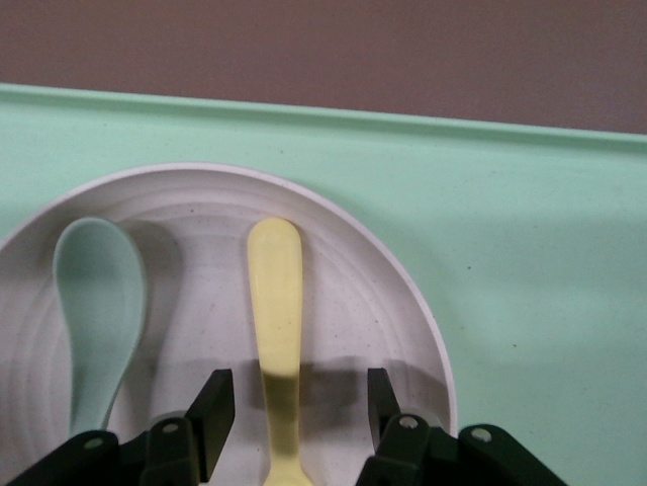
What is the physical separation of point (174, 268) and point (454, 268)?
12.1 cm

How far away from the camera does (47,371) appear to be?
164mm

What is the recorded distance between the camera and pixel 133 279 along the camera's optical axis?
155 millimetres

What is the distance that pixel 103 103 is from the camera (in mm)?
167

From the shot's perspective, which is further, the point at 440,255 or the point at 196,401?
the point at 440,255

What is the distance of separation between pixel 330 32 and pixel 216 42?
0.050 m

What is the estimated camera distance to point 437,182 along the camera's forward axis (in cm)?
17.0

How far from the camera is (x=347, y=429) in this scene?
17.1 centimetres

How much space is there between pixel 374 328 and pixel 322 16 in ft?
0.451

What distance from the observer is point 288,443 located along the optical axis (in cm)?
16.1

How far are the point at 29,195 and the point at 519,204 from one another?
214 millimetres

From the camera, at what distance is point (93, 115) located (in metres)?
0.169

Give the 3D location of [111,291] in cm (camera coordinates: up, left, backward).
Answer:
(-1.8, 8.5, -15.5)

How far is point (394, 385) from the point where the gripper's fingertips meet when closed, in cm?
4.0

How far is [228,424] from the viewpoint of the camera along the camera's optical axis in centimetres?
14.9

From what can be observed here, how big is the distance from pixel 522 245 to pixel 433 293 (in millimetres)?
44

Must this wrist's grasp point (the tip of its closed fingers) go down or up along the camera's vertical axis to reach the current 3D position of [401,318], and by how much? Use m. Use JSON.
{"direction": "up", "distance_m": 0.029}

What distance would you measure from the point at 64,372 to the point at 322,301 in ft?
0.373

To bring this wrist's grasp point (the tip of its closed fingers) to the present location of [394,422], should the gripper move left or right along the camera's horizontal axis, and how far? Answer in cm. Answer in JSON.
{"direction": "right", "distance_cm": 3.1}

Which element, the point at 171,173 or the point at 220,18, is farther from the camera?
the point at 220,18

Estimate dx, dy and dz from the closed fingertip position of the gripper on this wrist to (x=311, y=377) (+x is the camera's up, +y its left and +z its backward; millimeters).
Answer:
(2, -5, -6)

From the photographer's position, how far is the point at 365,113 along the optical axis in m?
0.166

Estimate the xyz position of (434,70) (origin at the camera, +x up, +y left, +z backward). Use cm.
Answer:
(7.6, -4.7, -17.0)

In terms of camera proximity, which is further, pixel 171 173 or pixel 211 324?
pixel 211 324

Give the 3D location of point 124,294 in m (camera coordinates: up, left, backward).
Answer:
(-0.020, 0.080, -0.155)
